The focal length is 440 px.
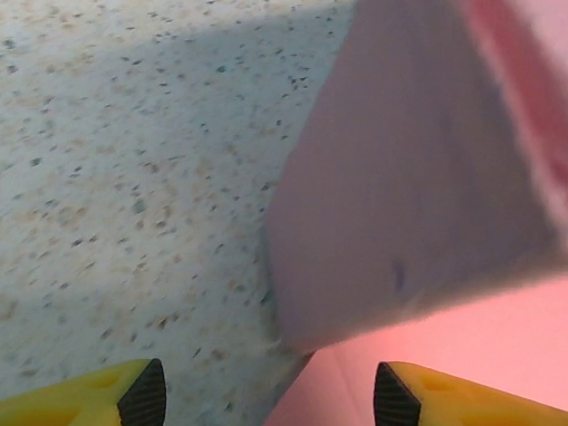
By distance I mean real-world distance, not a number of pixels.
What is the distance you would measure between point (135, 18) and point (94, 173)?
0.069 m

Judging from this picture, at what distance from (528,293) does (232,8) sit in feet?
0.503

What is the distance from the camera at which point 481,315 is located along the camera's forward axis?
0.141 metres

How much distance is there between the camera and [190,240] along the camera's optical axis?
0.139 meters

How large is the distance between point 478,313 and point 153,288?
0.103 metres

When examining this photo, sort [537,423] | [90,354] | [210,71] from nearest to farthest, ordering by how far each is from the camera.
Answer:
[537,423], [90,354], [210,71]

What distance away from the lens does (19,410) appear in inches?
2.53

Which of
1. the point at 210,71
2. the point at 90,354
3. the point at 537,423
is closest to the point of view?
the point at 537,423

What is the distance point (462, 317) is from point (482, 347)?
0.011 metres

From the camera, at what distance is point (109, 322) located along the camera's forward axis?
0.126m

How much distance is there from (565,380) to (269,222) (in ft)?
0.344

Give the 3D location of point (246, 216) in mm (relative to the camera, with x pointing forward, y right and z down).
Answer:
(145, -13, 1)

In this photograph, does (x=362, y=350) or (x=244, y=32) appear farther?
(x=244, y=32)

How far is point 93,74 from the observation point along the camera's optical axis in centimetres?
15.8

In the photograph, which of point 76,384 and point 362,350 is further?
point 362,350

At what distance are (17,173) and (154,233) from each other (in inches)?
2.01

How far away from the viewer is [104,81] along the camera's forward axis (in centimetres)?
15.7

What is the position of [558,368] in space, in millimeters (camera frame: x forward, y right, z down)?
(138, 86, 49)

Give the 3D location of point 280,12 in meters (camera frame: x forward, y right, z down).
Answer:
(0.180, -0.002, -0.082)

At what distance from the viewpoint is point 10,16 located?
163 millimetres

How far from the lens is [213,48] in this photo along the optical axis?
0.169 m

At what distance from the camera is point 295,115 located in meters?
0.162

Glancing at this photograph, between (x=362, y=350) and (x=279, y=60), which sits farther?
(x=279, y=60)
